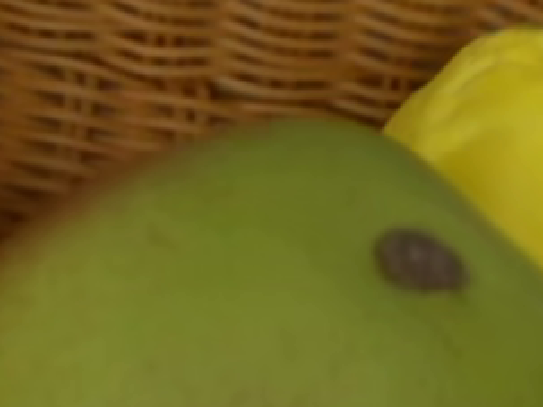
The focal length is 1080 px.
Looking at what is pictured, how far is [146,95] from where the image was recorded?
0.215m

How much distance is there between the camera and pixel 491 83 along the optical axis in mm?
172

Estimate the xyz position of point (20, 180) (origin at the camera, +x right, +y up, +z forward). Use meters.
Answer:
(-0.049, 0.005, 0.209)

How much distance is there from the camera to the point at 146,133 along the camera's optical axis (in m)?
0.214

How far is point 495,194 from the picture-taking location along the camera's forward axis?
0.162m

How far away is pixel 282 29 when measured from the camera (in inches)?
7.92

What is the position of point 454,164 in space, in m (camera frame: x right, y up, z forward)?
(0.028, 0.006, 0.167)

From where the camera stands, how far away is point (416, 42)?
0.659 feet

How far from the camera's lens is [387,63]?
0.206 m

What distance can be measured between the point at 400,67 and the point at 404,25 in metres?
0.011

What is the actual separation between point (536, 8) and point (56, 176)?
9.6 centimetres

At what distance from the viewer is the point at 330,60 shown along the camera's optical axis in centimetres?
20.7

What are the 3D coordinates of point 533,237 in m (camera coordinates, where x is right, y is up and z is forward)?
(0.038, -0.005, 0.159)

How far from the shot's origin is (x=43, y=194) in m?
0.209

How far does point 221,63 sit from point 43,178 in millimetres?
41
